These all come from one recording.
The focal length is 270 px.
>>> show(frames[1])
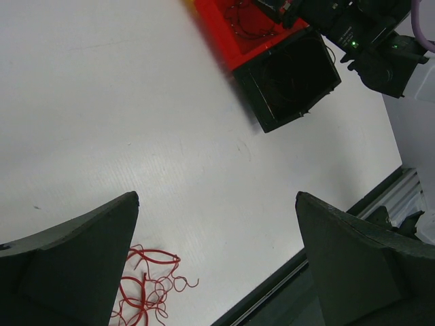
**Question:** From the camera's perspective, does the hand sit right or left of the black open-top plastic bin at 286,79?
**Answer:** left

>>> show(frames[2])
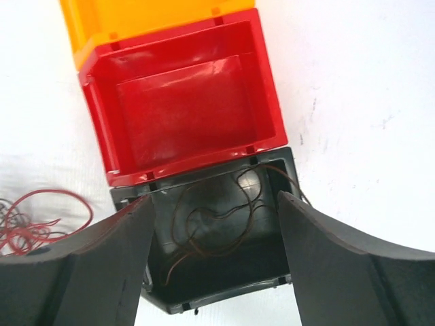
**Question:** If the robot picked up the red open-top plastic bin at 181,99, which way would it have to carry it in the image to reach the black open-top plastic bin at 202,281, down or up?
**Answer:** down

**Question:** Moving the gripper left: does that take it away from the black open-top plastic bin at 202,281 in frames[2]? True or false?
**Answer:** false

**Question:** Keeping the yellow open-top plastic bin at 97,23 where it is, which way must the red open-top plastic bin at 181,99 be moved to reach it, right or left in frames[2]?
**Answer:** left

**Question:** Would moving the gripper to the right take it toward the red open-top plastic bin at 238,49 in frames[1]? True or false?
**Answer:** true

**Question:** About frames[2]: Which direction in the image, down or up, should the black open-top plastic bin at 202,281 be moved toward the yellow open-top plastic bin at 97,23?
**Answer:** up

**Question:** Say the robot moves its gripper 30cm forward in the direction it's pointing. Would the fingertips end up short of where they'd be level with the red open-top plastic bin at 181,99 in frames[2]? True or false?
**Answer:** false

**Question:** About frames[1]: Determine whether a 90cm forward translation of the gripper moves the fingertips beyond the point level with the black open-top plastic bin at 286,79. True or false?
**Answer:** true

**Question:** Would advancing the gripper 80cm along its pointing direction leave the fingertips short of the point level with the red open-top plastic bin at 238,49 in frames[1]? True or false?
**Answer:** false

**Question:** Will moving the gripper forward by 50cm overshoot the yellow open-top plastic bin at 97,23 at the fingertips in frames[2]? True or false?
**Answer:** true

